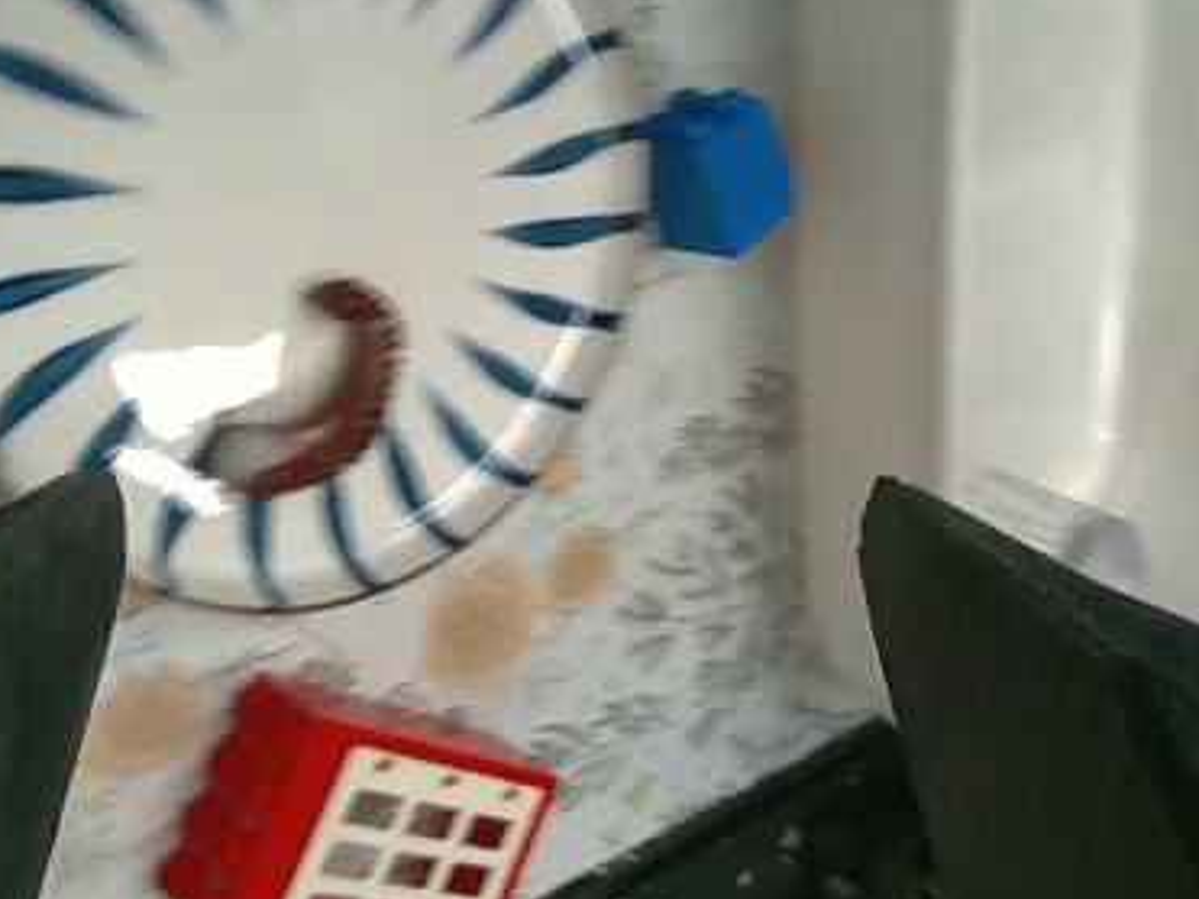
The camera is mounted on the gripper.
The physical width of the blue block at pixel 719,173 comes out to 44 mm.
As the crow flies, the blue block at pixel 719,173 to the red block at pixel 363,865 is 214 mm.
